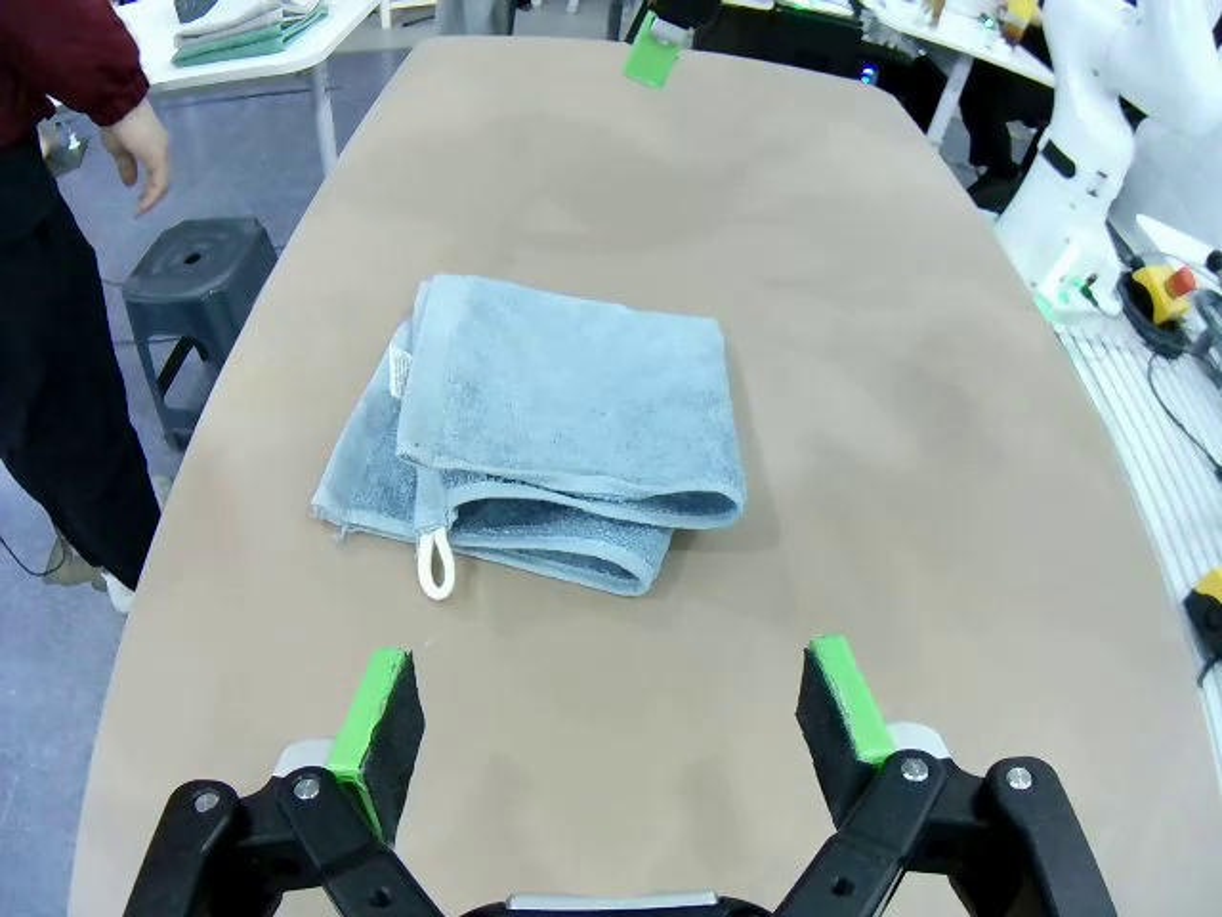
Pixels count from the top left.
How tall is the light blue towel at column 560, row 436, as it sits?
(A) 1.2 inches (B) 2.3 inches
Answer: (A) 1.2 inches
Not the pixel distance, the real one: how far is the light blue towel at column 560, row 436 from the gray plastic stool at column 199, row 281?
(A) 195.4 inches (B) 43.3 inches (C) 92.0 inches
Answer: (B) 43.3 inches
